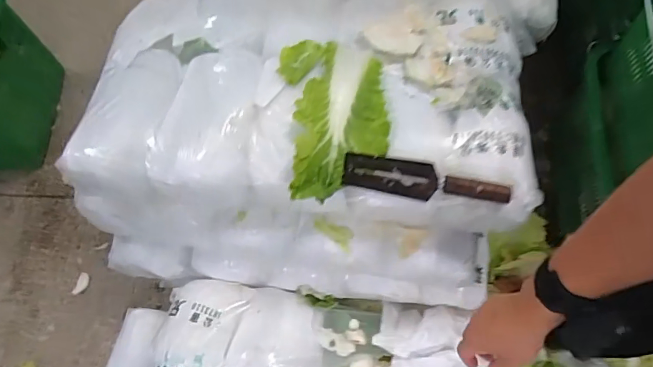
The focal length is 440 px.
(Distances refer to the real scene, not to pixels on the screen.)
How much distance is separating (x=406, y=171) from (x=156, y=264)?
23.68 inches

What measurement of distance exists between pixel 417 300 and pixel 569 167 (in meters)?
0.475

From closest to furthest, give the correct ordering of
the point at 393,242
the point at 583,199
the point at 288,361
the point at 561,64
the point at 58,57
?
the point at 393,242, the point at 288,361, the point at 583,199, the point at 561,64, the point at 58,57

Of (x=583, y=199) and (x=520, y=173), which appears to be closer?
(x=520, y=173)

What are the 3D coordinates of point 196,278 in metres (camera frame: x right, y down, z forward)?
(-0.290, 0.212, 0.998)

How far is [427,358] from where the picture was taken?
888mm

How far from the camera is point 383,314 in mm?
987

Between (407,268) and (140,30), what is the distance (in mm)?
645

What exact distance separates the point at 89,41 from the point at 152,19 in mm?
742

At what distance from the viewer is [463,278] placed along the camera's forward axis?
30.97 inches

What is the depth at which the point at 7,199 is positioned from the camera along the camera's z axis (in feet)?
4.051

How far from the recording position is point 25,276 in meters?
1.179

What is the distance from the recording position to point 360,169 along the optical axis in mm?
670

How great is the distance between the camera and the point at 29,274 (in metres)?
1.180

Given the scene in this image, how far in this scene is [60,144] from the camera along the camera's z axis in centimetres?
131.5

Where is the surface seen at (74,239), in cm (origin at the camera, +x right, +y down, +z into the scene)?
(-68.2, 15.3, 121.3)

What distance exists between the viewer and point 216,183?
713 millimetres

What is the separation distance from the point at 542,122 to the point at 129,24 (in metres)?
1.113

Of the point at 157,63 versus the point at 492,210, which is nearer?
the point at 492,210

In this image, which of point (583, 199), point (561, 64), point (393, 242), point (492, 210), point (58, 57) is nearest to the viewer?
point (492, 210)

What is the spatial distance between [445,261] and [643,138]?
43.7cm

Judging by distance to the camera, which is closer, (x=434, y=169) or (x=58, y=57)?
(x=434, y=169)

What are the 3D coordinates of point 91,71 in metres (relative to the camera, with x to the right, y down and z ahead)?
(-0.720, -0.345, 1.356)
